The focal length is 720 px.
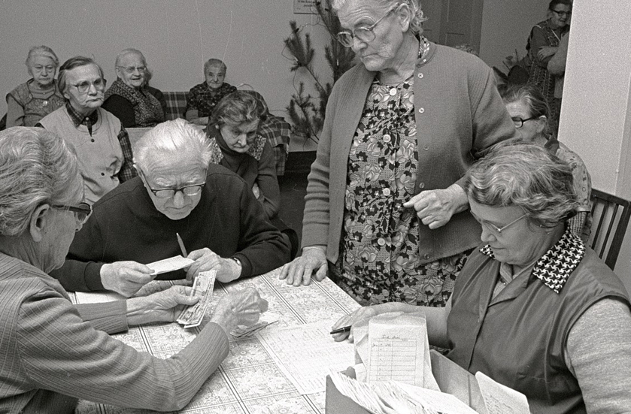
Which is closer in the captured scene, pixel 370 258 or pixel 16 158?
pixel 16 158

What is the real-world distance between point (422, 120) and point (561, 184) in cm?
89

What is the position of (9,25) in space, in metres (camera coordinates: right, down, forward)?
(-3.24, -1.92, 7.61)

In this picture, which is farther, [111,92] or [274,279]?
[111,92]

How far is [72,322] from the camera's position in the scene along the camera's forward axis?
1636mm

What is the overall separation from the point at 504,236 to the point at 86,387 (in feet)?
3.59

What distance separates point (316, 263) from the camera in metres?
2.81

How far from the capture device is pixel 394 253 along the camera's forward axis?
2701mm

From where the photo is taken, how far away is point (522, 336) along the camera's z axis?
182 centimetres

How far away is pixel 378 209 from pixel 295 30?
255 inches

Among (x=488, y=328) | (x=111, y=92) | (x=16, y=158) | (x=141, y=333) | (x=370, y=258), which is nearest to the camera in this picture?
(x=16, y=158)

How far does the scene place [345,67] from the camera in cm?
897

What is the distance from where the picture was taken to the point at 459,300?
7.00 feet

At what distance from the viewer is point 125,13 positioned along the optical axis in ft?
26.2

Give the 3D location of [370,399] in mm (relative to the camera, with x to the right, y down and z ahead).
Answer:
(125, 438, 1631)

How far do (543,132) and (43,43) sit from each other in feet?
19.5

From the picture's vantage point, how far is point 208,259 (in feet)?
8.75

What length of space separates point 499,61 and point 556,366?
8.77m

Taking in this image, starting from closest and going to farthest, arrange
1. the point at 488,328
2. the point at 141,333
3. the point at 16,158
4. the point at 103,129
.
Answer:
the point at 16,158 → the point at 488,328 → the point at 141,333 → the point at 103,129

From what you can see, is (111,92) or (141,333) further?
(111,92)

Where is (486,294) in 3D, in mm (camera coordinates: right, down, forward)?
(477, 244, 1997)

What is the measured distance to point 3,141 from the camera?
1.64 metres

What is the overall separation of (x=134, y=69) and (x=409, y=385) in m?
5.62
